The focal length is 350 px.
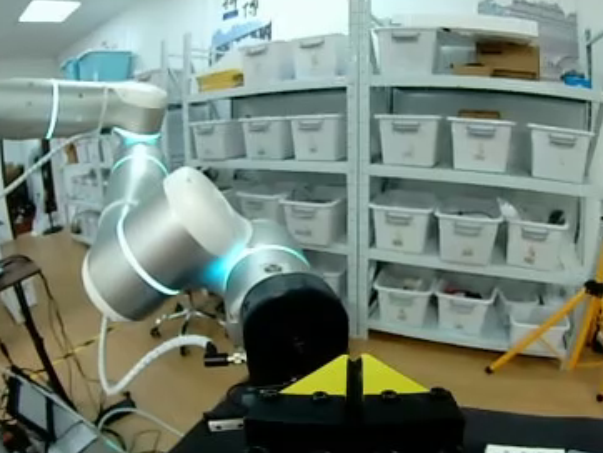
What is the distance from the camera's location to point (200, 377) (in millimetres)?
1622

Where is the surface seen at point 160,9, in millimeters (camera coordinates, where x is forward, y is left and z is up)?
(2707, 1429, 2041)

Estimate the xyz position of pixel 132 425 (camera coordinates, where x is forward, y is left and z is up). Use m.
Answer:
(1.267, 0.798, -0.871)

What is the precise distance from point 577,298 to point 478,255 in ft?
1.673

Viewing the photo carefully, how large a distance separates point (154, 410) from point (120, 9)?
387.1 cm

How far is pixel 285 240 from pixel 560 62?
75.80 inches

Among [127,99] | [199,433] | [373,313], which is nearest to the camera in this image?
[199,433]

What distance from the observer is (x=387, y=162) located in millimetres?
1561

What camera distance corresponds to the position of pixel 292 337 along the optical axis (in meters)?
0.207

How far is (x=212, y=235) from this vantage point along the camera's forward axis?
0.323 m

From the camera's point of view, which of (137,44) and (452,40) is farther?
(137,44)

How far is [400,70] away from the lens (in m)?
1.413

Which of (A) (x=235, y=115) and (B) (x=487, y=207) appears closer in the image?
(B) (x=487, y=207)

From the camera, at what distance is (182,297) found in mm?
2384

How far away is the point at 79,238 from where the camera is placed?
360.7cm

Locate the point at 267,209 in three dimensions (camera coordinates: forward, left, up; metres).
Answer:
(1.917, 0.187, 0.095)

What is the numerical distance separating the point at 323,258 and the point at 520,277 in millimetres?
1097

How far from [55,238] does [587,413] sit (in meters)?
5.617

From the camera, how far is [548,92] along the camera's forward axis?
1.092 metres

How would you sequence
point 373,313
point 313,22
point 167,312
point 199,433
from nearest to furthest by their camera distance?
point 199,433 → point 373,313 → point 313,22 → point 167,312

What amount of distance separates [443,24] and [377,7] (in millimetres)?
709

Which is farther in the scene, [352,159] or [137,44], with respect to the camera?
[137,44]

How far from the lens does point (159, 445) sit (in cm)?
117.7
